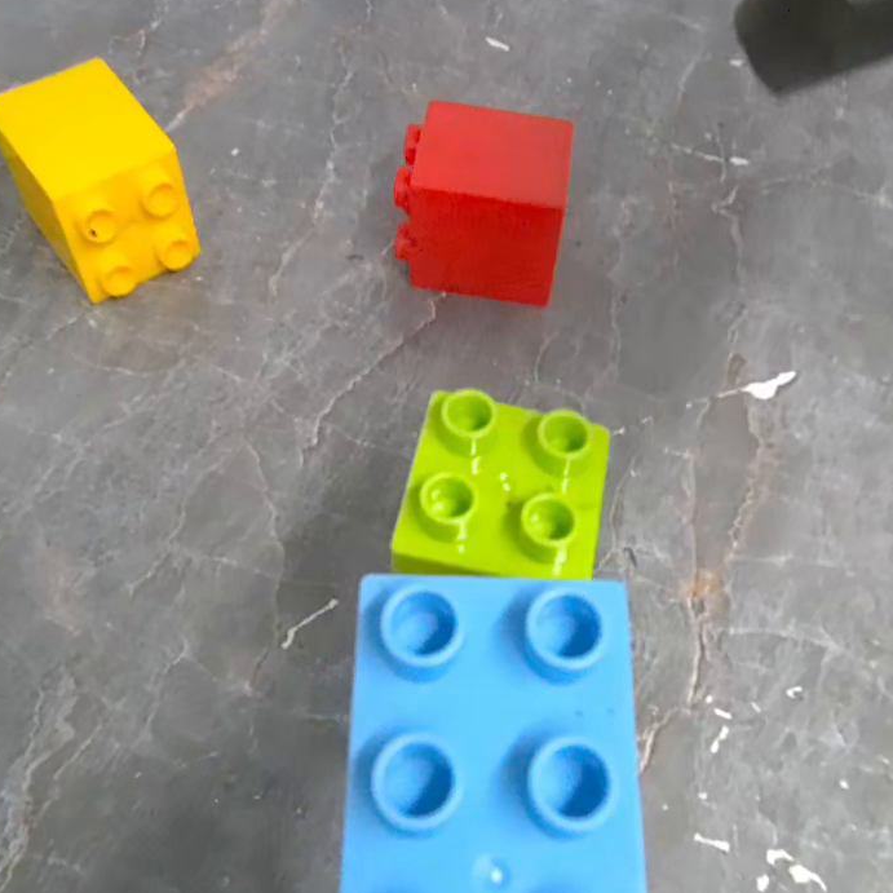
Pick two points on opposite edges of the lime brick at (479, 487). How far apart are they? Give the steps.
Real size ≈ 3.2 cm
Edge pixels: (410, 478), (603, 504)
Size in pixels = √((603 − 410)² + (504 − 478)²) = 195 px
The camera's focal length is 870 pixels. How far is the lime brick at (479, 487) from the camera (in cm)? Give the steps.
Depth = focal length × real size ÷ size in pixels = 870 × 3.2 ÷ 195 = 14.3 cm
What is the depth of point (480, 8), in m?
0.302
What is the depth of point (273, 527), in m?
0.202
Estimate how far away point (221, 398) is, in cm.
21.8
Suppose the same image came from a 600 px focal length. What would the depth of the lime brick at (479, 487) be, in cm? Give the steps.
Depth = focal length × real size ÷ size in pixels = 600 × 3.2 ÷ 195 = 9.8 cm
